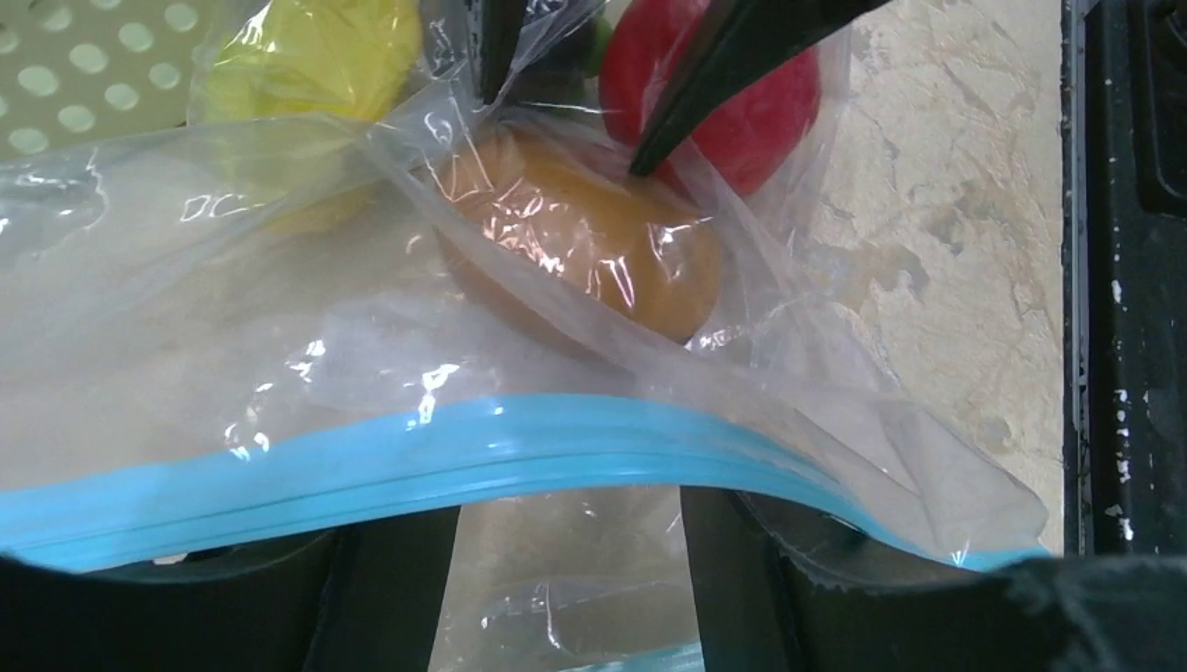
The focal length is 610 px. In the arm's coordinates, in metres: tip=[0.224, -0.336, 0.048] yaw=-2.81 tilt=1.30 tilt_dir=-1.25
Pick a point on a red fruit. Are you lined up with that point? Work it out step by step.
Red fruit: at (748, 136)
Where the gripper would land if lowered straight down: (572, 474)
Offset right in the image ≈ 0.049 m
Offset up in the image ≈ 0.087 m
Image right, in the arm's axes = (cos(yaw), sin(yaw)) = (cos(-2.81), sin(-2.81)) = (-0.946, -0.326)
Image up, in the arm's axes = (-sin(yaw), cos(yaw)) = (0.326, -0.946)
Move = offset right × image right + offset up × image up = 0.049 × (-0.946, -0.326) + 0.087 × (0.326, -0.946) = (-0.018, -0.098) m
Goal = tip + move = (0.224, -0.336) + (-0.018, -0.098) = (0.206, -0.434) m
Length of the move = √((-0.018)² + (-0.098)²) = 0.100 m
Lined up (within 0.02 m)? 0.100 ≥ 0.02, so no
